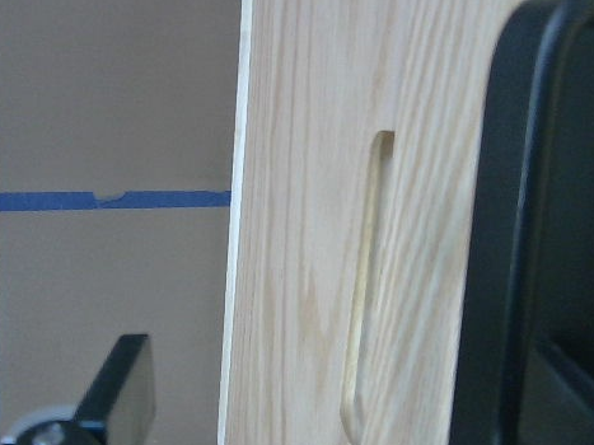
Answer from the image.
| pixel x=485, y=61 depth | 7 inches |
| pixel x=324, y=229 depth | 10 inches |
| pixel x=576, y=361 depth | 5 inches |
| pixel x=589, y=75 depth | 5 inches |
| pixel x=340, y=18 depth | 9 inches |
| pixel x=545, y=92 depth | 4 inches |
